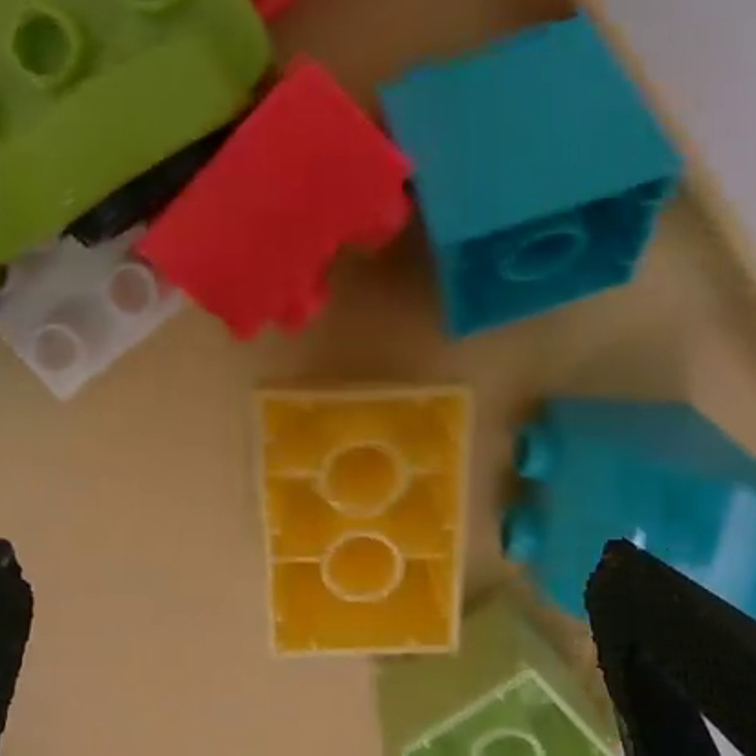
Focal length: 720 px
open gripper how much for the loose yellow block @ (362, 512), in centimeters? Reply in plain English.
The loose yellow block @ (362, 512) is approximately 3.1 cm in width.

Quick one: depth of the loose yellow block @ (362, 512), in centimeters? Reply in plain English.
The picture puts the loose yellow block @ (362, 512) at a depth of 11.4 cm.

Work out whether the tray @ (120, 518) or the teal block @ (661, 500) is the more distant one. Reply in plain English.
When the tray @ (120, 518) and the teal block @ (661, 500) are compared by camera distance, the farther is the tray.

Find the real distance, not the image one, between the loose yellow block @ (362, 512) and the tray @ (120, 518). (Unit: centimeters) Reply in plain English.
Straight-line distance, the loose yellow block @ (362, 512) to the tray @ (120, 518): 5.2 cm.

